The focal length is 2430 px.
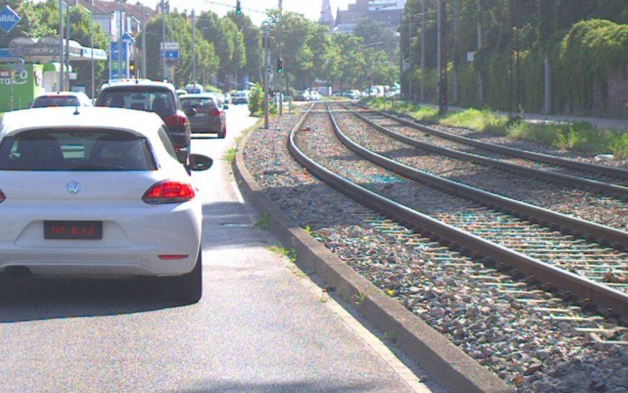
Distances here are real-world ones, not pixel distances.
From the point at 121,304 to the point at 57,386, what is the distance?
173 inches

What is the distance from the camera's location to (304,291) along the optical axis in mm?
17088

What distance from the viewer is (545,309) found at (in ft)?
47.7

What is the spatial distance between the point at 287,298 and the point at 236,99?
198 feet

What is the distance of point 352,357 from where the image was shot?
13.1m

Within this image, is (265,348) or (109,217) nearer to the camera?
(265,348)

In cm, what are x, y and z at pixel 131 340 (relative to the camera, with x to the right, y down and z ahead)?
(-104, 82, 1388)

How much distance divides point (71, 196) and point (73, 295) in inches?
36.1

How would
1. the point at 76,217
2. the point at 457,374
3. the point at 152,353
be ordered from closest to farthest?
the point at 457,374 < the point at 152,353 < the point at 76,217

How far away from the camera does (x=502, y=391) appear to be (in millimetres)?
10928

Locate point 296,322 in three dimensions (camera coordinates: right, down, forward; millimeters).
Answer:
(-108, 773, 15132)

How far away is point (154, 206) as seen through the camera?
52.5ft

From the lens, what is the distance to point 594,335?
1305 cm

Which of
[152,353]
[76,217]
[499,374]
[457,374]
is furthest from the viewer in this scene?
[76,217]

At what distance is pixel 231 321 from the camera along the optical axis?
15.3 m

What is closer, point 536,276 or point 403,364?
point 403,364

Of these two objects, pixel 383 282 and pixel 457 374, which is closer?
pixel 457 374

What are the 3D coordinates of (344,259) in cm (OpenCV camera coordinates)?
(24, 50, 1949)

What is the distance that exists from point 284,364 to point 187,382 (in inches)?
40.7

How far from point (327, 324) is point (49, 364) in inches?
105

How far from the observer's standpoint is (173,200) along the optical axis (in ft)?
52.8

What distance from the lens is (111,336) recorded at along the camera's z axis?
46.2 ft

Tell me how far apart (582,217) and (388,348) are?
36.7ft
